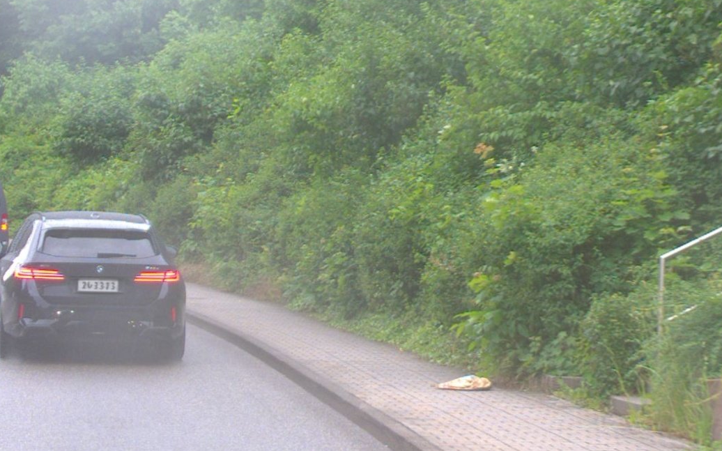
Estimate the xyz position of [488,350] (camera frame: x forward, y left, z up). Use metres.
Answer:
(23.38, -1.25, -1.22)

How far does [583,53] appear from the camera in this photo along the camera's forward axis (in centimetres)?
2518

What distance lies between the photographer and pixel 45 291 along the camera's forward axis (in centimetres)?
2317

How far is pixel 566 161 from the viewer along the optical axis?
23.3 meters

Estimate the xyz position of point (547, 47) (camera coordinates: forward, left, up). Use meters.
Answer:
(25.56, -1.99, 1.89)

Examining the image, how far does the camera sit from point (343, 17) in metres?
44.5

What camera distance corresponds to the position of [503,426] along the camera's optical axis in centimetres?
1629

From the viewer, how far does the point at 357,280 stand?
29945 mm

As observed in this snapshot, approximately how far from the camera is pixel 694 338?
16.5 metres

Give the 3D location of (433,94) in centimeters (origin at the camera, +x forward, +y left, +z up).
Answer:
(2838, -86, 155)

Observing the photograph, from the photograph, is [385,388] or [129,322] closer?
[385,388]

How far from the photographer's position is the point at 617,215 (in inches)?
804

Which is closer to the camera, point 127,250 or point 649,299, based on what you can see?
point 649,299

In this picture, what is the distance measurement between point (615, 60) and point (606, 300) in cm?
463

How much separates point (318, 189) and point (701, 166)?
584 inches

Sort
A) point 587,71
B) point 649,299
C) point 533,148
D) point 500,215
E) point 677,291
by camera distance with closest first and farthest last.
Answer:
point 677,291, point 649,299, point 500,215, point 533,148, point 587,71

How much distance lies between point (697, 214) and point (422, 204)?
251 inches

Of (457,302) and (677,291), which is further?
(457,302)

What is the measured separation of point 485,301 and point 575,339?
2751mm

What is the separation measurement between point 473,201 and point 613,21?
117 inches

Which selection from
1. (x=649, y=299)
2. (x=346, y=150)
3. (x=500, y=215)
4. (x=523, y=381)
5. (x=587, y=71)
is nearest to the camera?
(x=649, y=299)

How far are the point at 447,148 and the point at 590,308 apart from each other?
25.2ft

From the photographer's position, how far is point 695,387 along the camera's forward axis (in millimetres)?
16468
